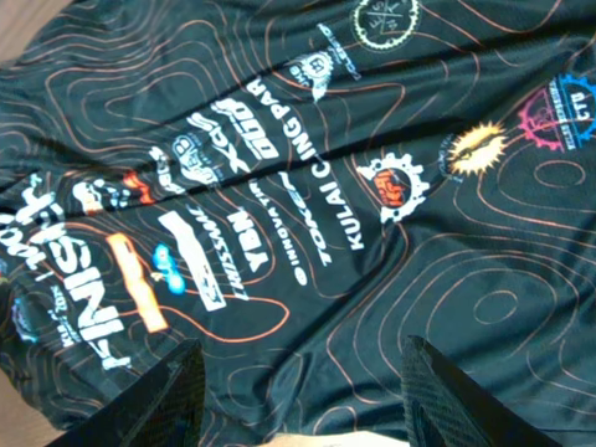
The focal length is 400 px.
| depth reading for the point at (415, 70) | 10.0 inches |
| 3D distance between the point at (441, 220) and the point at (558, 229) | 2.7 inches |
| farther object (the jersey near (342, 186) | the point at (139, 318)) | the point at (139, 318) |
